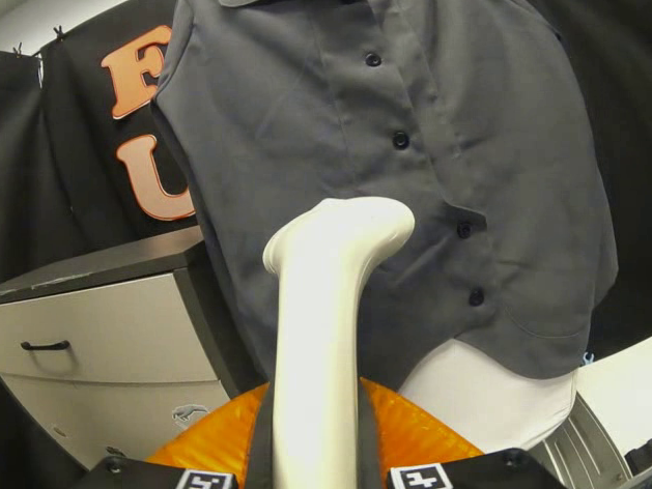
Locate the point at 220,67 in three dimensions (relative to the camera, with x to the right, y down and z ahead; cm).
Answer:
(-11.3, -22.1, 30.9)

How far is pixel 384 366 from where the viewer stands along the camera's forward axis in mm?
338

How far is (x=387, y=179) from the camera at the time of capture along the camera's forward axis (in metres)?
0.311

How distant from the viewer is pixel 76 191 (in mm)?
978

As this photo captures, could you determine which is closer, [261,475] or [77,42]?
[261,475]

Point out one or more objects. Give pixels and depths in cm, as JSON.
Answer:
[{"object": "shirt", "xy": [367, 149], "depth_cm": 30.9}, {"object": "steamer", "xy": [320, 356], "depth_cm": 11.4}, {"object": "cabinet", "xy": [97, 346], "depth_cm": 35.5}]

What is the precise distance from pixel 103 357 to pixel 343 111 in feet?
1.489

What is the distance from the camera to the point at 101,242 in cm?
104.1

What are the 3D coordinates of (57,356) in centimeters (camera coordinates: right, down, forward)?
(-40.9, 19.8, 37.0)

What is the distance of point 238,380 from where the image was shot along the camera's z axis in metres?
0.360

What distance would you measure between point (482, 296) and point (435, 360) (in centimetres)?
9.5

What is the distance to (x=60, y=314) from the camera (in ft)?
1.151

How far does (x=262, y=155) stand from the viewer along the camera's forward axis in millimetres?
317

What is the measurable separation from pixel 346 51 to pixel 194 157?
20.0 centimetres

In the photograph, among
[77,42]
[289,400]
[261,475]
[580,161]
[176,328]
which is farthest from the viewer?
[77,42]

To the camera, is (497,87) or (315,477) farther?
(497,87)

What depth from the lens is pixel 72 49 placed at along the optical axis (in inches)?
32.83

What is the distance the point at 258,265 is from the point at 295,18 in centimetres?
31.4
